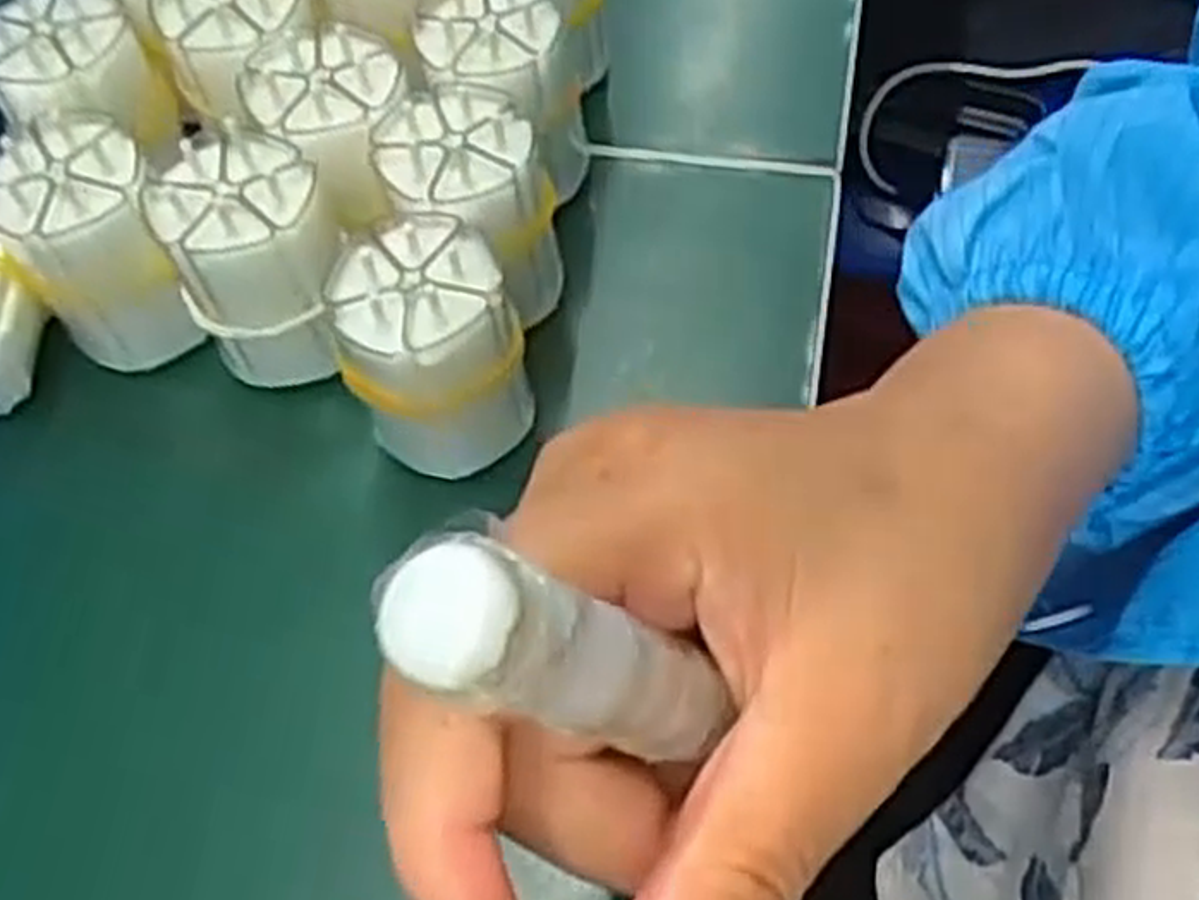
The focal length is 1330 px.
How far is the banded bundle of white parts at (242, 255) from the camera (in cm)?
32.7
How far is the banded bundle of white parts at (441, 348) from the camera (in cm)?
31.4
